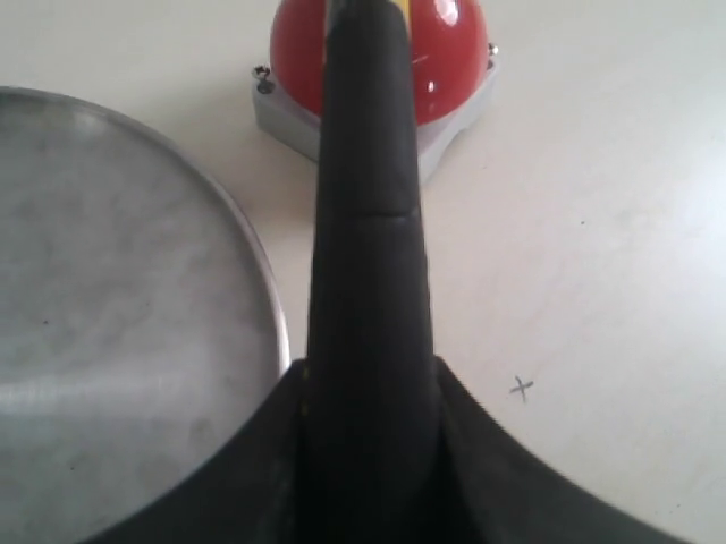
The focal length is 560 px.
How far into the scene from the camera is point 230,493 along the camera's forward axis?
68 millimetres

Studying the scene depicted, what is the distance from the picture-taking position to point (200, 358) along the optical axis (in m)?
0.201

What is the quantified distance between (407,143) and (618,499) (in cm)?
15.6

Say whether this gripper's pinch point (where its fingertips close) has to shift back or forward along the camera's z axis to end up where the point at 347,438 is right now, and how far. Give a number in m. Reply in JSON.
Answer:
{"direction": "back", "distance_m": 0.039}

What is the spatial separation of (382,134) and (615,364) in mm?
160

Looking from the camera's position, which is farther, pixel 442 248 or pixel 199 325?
pixel 442 248

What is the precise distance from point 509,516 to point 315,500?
0.073 feet

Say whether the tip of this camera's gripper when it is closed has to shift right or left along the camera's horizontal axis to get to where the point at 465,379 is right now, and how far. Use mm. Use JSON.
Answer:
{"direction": "right", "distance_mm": 37}

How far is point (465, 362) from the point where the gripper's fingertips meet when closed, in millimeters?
99

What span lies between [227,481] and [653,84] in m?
0.306

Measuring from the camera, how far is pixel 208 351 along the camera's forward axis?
202mm

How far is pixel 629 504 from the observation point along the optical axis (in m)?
0.190

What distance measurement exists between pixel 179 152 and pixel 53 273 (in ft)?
0.227

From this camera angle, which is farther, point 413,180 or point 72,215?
point 72,215

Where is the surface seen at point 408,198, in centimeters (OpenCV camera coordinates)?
(0.9, -0.9, 10.0)

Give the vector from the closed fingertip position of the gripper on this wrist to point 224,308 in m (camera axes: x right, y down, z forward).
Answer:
(-0.053, -0.009, 0.090)

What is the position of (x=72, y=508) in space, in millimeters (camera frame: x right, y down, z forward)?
(-90, 81, 175)

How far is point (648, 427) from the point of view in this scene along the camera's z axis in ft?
0.669

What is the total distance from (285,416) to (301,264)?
141 millimetres

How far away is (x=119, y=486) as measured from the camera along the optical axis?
0.589ft

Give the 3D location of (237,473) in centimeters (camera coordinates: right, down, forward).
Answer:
(-1.6, 2.9, 7.3)

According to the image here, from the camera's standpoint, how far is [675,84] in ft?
0.978

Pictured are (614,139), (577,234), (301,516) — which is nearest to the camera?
(301,516)

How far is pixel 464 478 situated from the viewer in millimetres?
71

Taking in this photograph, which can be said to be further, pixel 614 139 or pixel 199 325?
pixel 614 139

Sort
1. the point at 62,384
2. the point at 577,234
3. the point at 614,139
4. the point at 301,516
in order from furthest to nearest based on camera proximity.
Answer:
the point at 614,139, the point at 577,234, the point at 62,384, the point at 301,516

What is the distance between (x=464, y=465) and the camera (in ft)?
0.242
